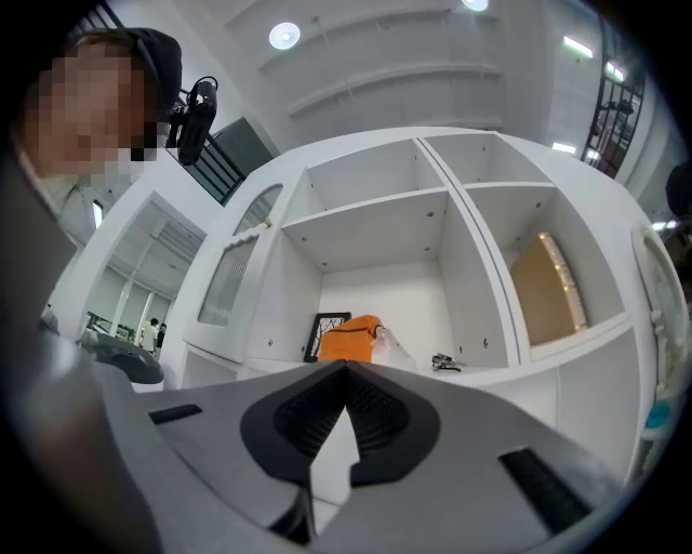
Prompt: What is the distance between the camera and the point at (247, 190)?
[A] 161.5 cm
[B] 254.4 cm
Response: A

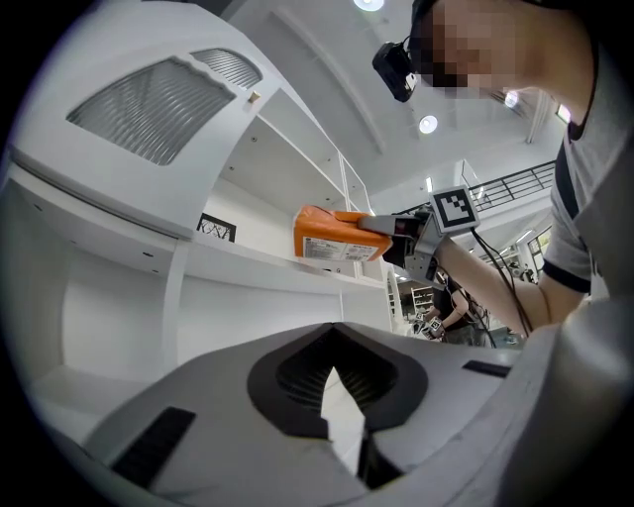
Prompt: What is the distance between the camera and the pack seen at (332, 239)?
[A] 23.5 cm
[B] 15.0 cm
Response: A

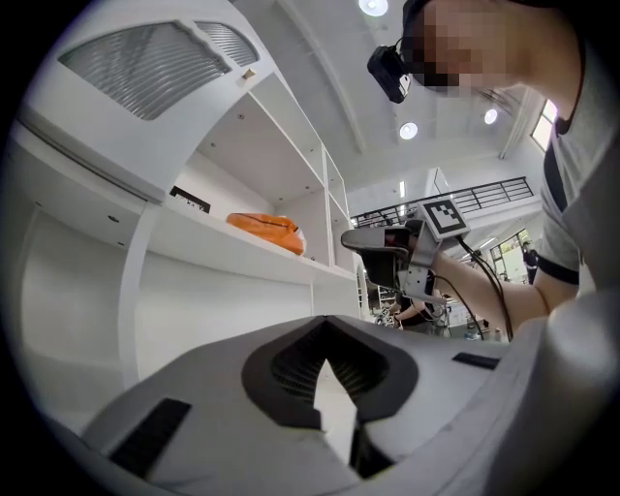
Prompt: What is the distance between the camera and the point at (427, 257)?
[A] 16.6 cm
[B] 7.6 cm
Response: A

